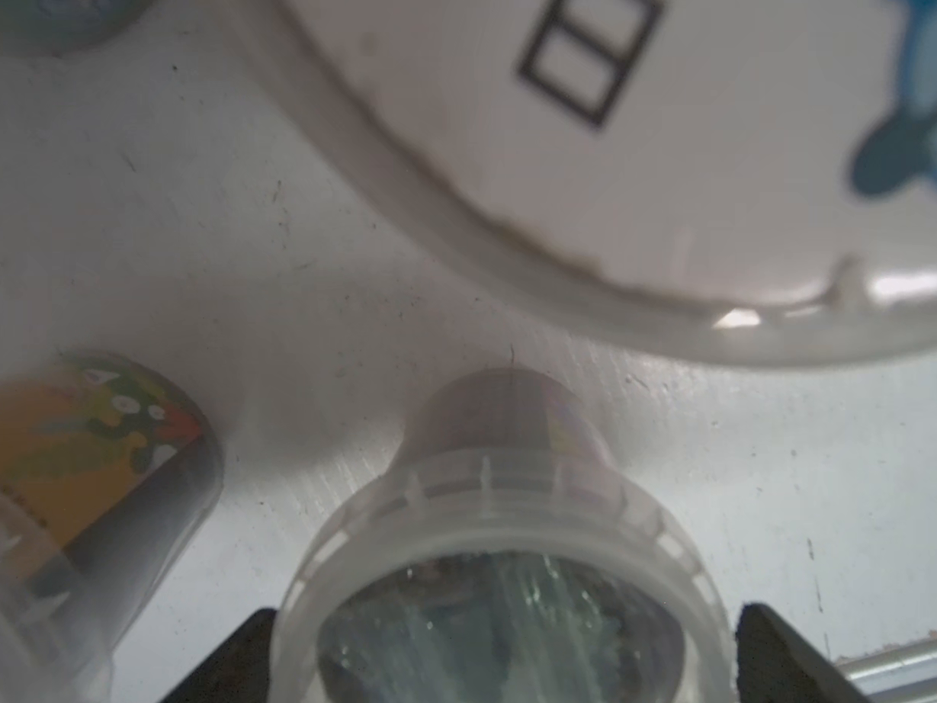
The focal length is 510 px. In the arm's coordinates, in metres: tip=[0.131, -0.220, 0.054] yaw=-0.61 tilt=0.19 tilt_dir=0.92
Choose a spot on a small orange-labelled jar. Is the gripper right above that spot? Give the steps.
Small orange-labelled jar: at (50, 462)
Spot straight below the gripper: (489, 619)
Gap right in the picture ≈ -0.075 m
Gap up in the picture ≈ 0.031 m
Picture right, in the arm's axes = (cos(yaw), sin(yaw)) = (cos(-0.61), sin(-0.61)) = (0.820, -0.573)
Picture up, in the arm's axes = (-sin(yaw), cos(yaw)) = (0.573, 0.820)
Move = gap right × picture right + gap up × picture up = -0.075 × (0.820, -0.573) + 0.031 × (0.573, 0.820) = (-0.044, 0.068) m
Target = tip + move = (0.131, -0.220) + (-0.044, 0.068) = (0.087, -0.152) m
Distance to move = √((-0.044)² + 0.068²) = 0.081 m
Lined up (within 0.02 m)? 0.081 ≥ 0.02, so no
